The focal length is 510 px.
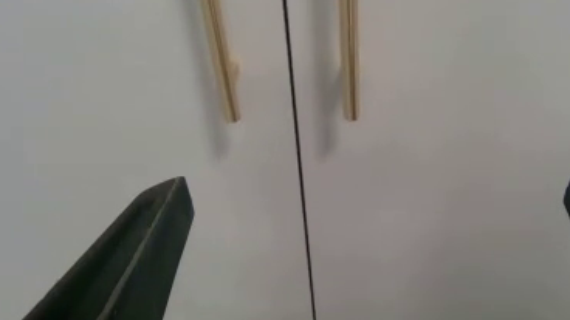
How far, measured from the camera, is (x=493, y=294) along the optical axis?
47.7 centimetres

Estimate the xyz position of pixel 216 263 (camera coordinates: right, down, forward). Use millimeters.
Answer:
(-62, 96, 462)

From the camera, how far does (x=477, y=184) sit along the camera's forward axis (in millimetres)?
397

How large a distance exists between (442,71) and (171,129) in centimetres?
19.7

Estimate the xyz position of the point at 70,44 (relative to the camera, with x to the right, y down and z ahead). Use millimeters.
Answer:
(-135, -73, 345)

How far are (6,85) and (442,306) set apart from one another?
16.57 inches

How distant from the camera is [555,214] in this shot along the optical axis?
16.16 inches

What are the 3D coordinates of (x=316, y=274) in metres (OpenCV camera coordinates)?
(0.030, 0.109, 0.467)

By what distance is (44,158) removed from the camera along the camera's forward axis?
1.312 ft

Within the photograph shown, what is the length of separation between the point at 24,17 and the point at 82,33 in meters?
0.03

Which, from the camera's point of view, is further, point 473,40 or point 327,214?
point 327,214

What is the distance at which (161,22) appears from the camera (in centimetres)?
33.4

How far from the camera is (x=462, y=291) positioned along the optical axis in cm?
47.5

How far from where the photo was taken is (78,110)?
0.37 meters

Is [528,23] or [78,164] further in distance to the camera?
[78,164]

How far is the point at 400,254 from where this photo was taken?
0.45 m

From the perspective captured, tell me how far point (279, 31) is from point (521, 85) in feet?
0.56

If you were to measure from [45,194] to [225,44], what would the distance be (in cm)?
20.5

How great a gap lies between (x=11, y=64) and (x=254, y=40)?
16.0cm

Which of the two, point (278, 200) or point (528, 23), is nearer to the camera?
point (528, 23)

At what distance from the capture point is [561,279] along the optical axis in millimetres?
458
